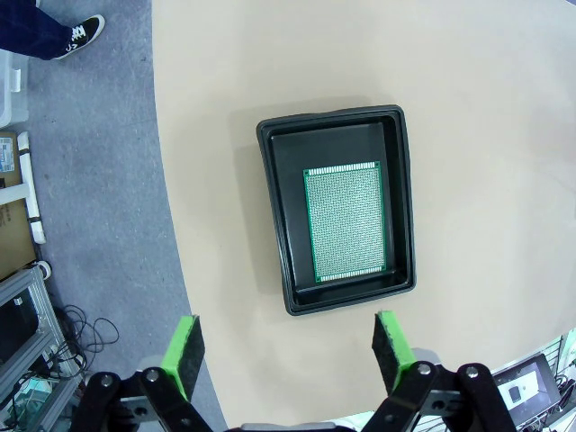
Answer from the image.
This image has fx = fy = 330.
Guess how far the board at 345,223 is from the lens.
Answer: About 32.7 centimetres from the camera.
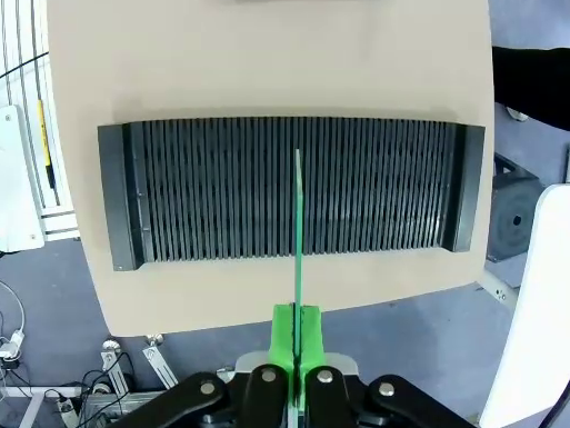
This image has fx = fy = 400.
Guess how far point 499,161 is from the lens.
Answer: About 133.8 centimetres from the camera.
